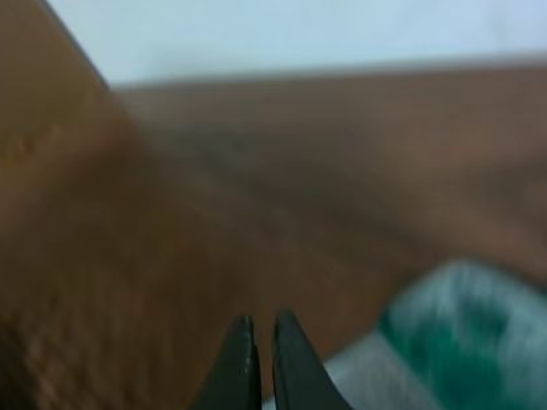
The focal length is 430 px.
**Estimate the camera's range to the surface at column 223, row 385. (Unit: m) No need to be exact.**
About 0.07 meters.

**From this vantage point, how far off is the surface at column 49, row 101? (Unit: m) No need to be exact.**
Roughly 0.52 meters.

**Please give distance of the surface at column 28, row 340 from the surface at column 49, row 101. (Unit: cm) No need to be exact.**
Roughly 37 centimeters.

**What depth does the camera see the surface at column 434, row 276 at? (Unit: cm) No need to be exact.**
Looks like 17 centimeters.

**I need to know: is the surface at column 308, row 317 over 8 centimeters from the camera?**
yes

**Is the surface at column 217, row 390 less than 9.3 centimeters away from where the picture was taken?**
yes

